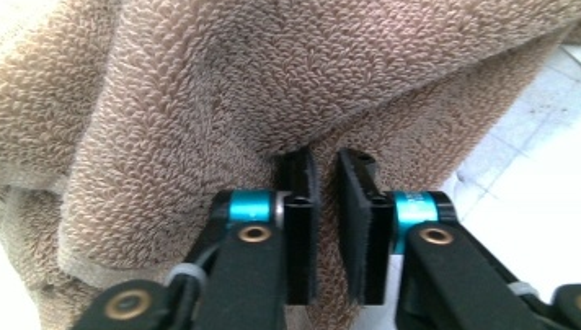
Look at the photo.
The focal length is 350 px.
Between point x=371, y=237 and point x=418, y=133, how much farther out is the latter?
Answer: With point x=371, y=237 set to zero depth, point x=418, y=133 sits at 2.5 centimeters.
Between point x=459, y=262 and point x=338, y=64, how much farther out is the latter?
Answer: With point x=459, y=262 set to zero depth, point x=338, y=64 sits at 2.4 centimeters.
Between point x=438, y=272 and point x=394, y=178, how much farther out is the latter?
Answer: With point x=438, y=272 set to zero depth, point x=394, y=178 sits at 4.1 centimeters.
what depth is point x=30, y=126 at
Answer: The camera sees point x=30, y=126 at a depth of 9.3 centimeters.
